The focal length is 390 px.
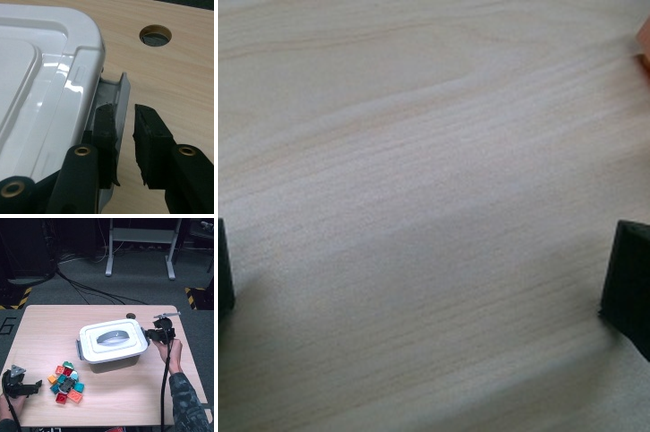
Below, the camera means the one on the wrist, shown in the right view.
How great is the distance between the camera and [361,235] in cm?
10.3

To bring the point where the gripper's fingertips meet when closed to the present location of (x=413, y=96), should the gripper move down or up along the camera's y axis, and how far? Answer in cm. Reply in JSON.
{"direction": "up", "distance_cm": 4.6}

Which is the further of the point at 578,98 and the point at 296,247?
the point at 578,98

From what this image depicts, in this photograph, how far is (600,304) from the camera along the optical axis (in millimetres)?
102

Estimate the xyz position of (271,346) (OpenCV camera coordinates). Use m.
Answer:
(-0.039, 0.031, 0.088)

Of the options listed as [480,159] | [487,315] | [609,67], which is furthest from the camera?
[609,67]

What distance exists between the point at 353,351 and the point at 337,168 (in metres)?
0.05

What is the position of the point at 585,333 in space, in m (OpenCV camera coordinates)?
(0.036, 0.028, 0.099)

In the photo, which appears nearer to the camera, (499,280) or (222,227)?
(222,227)

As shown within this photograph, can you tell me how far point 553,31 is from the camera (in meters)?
0.15

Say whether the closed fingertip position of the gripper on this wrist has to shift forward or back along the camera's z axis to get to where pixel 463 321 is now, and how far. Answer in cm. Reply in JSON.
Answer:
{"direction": "back", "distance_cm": 1.7}

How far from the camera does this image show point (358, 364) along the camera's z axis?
0.09 metres

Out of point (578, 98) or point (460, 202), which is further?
point (578, 98)

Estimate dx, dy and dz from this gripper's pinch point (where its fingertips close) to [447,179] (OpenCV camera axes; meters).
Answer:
(0.009, -0.018, 0.000)

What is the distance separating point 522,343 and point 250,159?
0.294ft

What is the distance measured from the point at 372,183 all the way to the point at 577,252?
5.8 cm

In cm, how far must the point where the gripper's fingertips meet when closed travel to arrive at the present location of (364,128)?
3.8

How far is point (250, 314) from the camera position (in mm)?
91

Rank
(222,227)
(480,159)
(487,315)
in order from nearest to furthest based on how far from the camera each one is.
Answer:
1. (222,227)
2. (487,315)
3. (480,159)

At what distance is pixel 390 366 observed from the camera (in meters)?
0.09

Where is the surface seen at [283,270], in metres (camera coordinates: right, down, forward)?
(-0.039, 0.014, 0.097)

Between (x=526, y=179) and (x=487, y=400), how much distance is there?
0.198 feet

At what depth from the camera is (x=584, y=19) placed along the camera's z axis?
5.96 inches

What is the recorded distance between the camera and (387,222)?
10.6 cm

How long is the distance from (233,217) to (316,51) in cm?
6.7

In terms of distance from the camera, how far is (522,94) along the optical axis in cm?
13.1

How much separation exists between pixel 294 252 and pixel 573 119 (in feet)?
0.31
